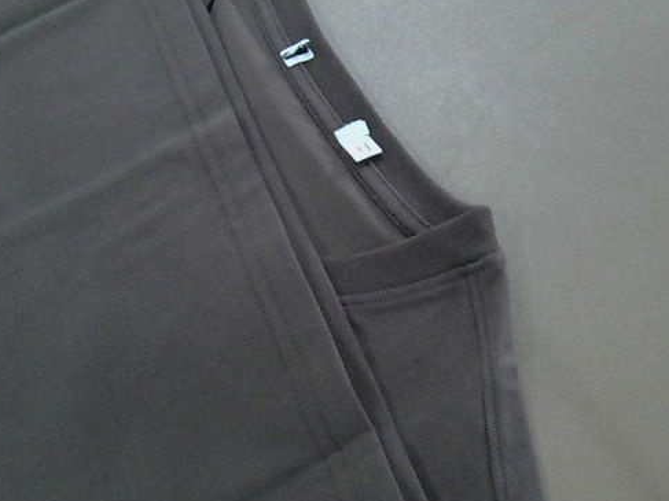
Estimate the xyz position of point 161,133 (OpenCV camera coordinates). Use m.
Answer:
(-0.076, -0.051, 0.283)

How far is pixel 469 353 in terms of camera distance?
22.4 centimetres

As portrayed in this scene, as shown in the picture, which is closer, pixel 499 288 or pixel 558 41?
pixel 499 288

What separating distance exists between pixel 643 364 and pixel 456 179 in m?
0.10

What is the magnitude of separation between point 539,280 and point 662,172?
6.3cm

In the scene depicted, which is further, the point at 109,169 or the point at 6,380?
the point at 109,169

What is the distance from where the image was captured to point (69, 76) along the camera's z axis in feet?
1.00

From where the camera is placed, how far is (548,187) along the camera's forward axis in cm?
24.2

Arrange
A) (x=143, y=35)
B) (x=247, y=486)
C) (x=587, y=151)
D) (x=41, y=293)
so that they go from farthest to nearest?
(x=143, y=35) → (x=41, y=293) → (x=587, y=151) → (x=247, y=486)

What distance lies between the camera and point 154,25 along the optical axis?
0.31 meters

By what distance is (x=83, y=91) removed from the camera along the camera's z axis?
0.30m

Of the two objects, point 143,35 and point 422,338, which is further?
point 143,35

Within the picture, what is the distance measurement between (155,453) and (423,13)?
0.21 m

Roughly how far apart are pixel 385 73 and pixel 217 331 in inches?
5.08

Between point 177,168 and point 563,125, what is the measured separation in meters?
0.16

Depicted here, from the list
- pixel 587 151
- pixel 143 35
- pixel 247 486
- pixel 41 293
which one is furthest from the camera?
pixel 143 35

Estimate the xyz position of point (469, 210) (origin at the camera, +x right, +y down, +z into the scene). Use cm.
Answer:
(5.1, -1.5, 23.8)

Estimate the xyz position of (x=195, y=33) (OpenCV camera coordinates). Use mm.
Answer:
(-64, -100, 300)

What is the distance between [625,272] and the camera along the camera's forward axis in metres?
0.23

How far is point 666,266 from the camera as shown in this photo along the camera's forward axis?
223mm

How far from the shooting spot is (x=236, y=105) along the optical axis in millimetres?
281

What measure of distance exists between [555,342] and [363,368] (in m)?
0.07

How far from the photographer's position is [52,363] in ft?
0.83
